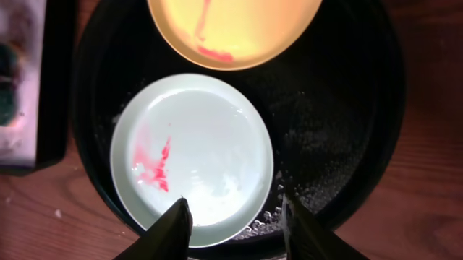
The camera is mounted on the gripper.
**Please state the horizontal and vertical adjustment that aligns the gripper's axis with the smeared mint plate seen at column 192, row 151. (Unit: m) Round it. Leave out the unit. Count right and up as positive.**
(-0.04, -0.06)

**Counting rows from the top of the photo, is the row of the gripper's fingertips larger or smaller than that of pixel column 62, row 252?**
smaller

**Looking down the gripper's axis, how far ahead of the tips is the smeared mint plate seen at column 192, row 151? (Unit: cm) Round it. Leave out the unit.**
16

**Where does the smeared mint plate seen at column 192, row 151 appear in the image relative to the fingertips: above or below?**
above

